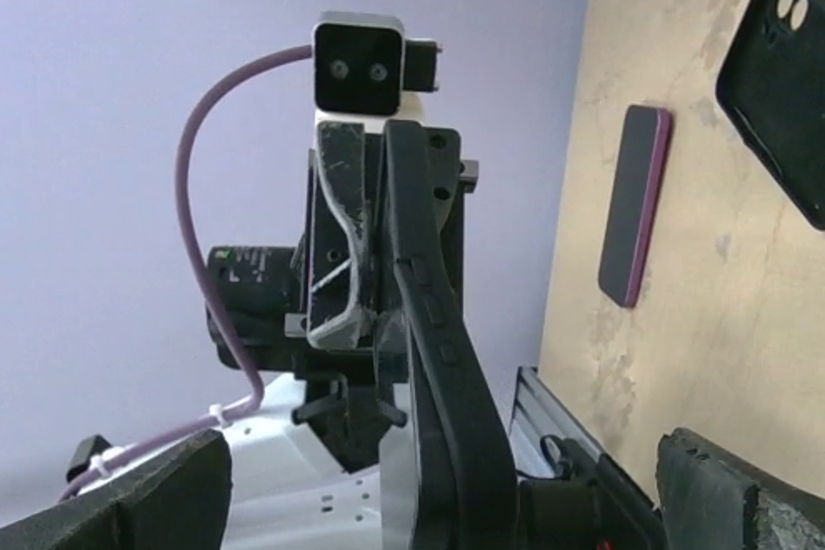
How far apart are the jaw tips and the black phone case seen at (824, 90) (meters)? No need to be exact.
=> 0.30 meters
